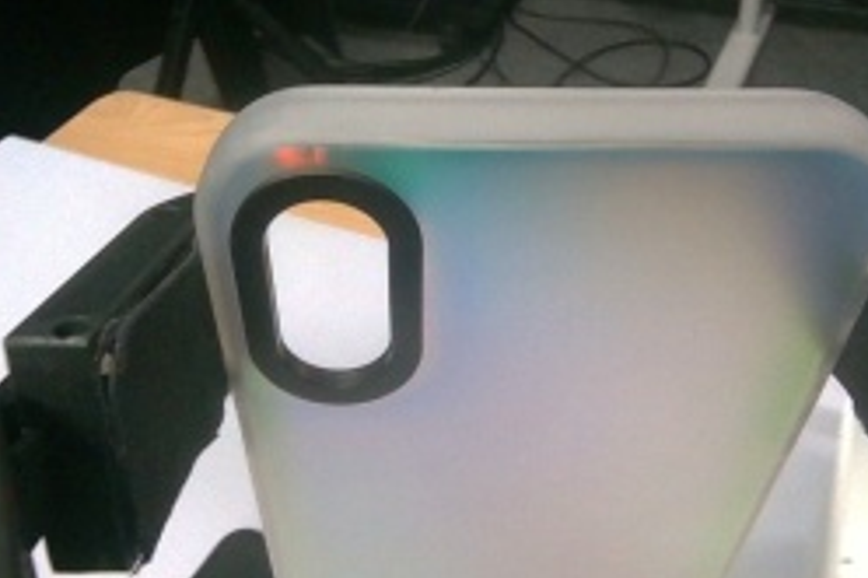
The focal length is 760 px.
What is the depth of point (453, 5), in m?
1.657
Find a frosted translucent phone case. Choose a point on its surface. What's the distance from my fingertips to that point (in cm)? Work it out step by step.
Where the fingertips would meet: at (513, 235), depth ≈ 11.2 cm
Frosted translucent phone case: at (554, 366), depth ≈ 7.9 cm
Forward = object depth - fingertip depth = 7.9 - 11.2 = -3.3 cm
Right of the fingertips ≈ 0.2 cm
Down from the fingertips ≈ 1.2 cm
Total distance = √(forward² + right² + down²) = √((-3.3)² + 0.2² + 1.2²) = 3.5 cm
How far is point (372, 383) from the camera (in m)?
0.080
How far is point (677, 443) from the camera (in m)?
0.087
